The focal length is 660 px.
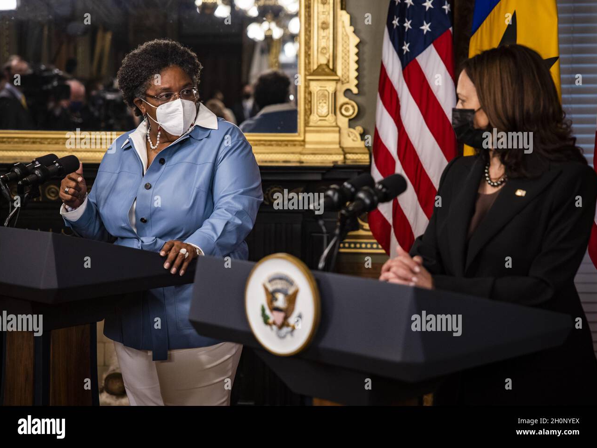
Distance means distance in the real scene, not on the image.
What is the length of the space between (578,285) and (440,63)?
4.84 ft

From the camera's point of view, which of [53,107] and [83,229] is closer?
[83,229]

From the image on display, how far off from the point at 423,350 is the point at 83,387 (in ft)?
5.48

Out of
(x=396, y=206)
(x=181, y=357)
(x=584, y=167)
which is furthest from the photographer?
(x=396, y=206)

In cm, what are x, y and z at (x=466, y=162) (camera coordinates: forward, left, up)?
(195, -49, 18)

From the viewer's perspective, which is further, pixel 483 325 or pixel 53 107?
pixel 53 107

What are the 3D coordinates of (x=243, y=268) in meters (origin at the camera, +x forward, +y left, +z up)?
(1.35, 0.11, -0.09)

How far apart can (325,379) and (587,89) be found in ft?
10.2

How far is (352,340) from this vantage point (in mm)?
1194

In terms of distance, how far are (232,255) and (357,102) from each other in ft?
6.80

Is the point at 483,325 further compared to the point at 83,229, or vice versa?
the point at 83,229

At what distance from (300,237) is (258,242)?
0.79ft

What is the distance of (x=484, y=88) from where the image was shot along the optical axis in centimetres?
176

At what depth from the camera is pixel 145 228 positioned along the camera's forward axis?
83.4 inches

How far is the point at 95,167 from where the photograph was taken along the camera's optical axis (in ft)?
12.7

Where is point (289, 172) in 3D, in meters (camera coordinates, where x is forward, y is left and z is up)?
(3.78, 0.05, 0.29)

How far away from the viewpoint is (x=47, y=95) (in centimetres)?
401

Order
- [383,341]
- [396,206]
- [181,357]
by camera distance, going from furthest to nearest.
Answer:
[396,206], [181,357], [383,341]

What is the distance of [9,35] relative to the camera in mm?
3971

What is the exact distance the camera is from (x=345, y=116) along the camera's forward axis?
3.96 meters

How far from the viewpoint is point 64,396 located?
2354 mm

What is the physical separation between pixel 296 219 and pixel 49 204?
4.87ft

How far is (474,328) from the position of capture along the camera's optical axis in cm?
127
